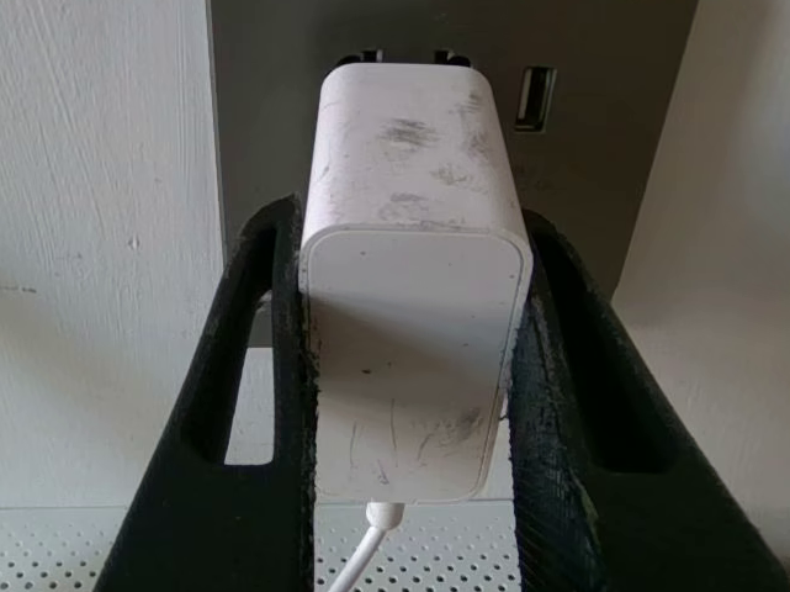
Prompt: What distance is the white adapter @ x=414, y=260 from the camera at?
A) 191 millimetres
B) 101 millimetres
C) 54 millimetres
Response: B

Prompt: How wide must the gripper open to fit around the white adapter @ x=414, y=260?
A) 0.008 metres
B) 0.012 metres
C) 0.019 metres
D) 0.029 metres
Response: D

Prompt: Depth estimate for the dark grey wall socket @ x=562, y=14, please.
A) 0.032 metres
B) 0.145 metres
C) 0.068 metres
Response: B

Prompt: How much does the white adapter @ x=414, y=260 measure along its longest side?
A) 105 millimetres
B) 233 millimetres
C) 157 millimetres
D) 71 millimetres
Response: D

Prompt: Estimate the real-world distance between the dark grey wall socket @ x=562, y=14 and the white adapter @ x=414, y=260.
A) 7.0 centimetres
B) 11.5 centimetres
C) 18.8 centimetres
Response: A

